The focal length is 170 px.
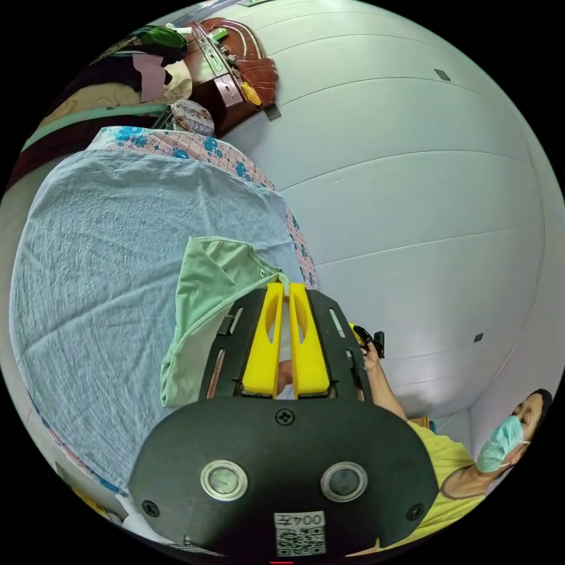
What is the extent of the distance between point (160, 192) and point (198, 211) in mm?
97

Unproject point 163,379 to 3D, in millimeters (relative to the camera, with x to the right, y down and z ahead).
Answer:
(-190, 145, 196)

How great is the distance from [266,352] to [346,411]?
43mm

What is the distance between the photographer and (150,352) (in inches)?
7.73

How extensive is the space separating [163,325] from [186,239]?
16.8 centimetres

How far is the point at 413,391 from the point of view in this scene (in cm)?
116.0

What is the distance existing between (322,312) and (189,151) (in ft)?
1.578

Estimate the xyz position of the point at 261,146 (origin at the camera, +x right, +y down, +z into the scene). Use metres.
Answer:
(-0.132, -0.841, 0.779)

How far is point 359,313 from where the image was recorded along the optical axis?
3.515 ft

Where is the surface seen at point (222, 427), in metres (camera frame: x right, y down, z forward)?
(-0.021, 0.047, 0.041)

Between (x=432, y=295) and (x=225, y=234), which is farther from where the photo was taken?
(x=432, y=295)

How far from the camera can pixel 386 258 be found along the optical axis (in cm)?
84.3

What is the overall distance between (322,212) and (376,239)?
1.121 feet

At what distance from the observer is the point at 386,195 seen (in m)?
0.681

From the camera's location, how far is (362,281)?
0.968 m

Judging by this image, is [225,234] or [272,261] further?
[272,261]

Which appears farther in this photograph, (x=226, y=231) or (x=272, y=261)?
(x=272, y=261)

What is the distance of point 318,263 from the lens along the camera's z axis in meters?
1.034

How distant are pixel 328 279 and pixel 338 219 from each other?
1.271ft

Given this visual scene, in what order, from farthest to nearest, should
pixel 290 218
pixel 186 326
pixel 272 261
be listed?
1. pixel 290 218
2. pixel 272 261
3. pixel 186 326

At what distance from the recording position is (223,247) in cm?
35.3

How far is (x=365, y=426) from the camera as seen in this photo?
41mm

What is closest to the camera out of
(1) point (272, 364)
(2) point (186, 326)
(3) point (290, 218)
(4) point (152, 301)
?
(1) point (272, 364)
